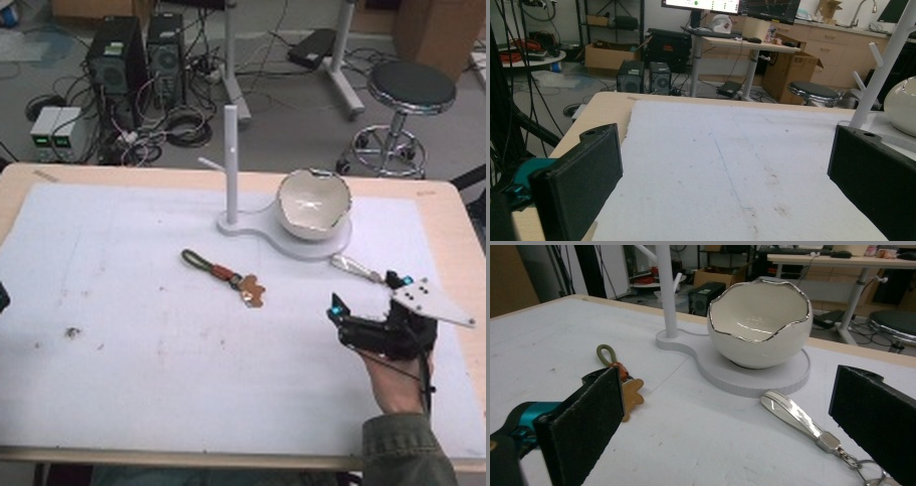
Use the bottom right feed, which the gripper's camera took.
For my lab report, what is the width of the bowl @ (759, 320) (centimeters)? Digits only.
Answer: 12.4
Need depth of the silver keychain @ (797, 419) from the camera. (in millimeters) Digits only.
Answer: 238
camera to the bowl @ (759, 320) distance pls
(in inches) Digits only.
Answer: 13.4
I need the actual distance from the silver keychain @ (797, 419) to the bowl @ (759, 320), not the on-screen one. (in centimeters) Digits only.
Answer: 16.5
